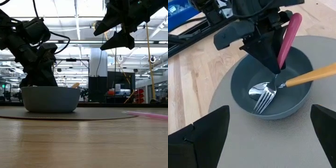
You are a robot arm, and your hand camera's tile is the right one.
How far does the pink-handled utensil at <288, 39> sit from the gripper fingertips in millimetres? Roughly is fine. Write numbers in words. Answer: One hundred seventy-one millimetres
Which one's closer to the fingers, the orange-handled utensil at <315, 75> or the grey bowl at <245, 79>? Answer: The orange-handled utensil
